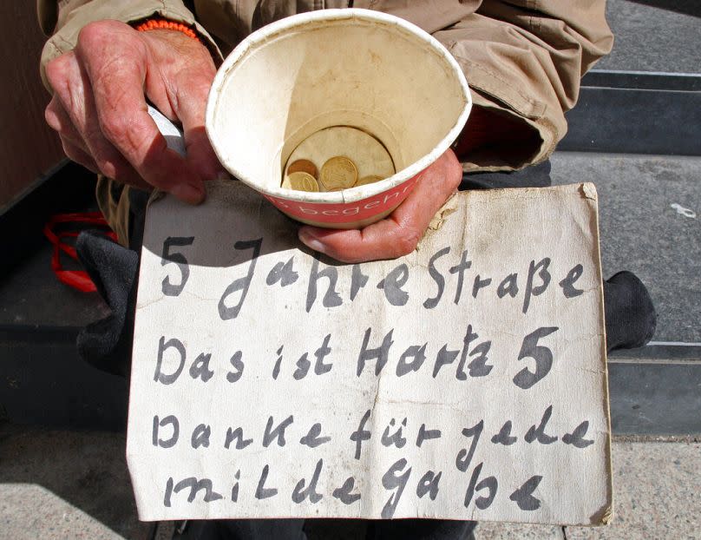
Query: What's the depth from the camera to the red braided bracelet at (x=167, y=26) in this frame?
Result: 404 millimeters.
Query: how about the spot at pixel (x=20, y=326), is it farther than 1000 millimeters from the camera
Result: No.
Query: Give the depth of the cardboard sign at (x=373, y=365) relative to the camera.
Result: 361 millimeters.
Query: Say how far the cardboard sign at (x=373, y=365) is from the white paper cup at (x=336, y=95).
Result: 108 millimeters.
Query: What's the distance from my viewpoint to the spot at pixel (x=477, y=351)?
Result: 361 millimeters.
